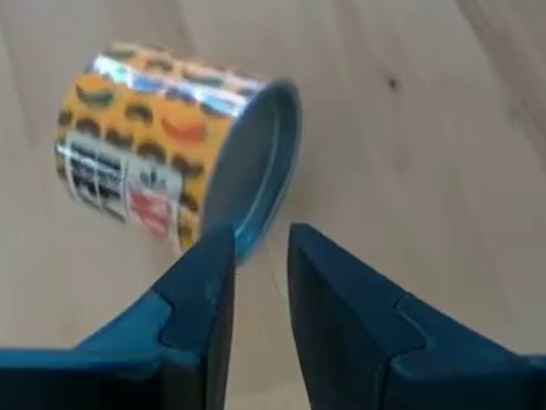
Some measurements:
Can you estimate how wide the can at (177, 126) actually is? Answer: 0.053 meters
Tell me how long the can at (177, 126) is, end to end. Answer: 0.080 meters
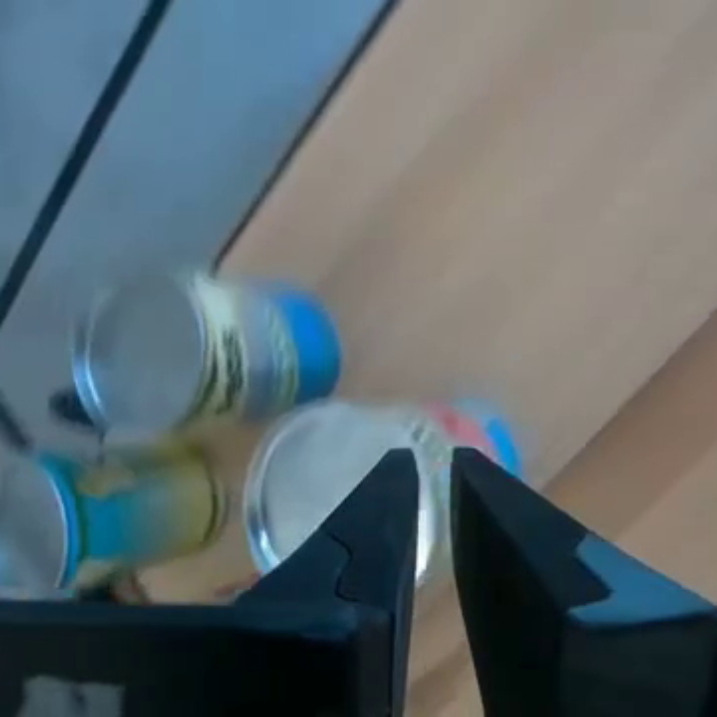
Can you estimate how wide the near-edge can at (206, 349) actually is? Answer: 0.057 meters
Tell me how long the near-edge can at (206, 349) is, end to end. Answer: 0.114 meters
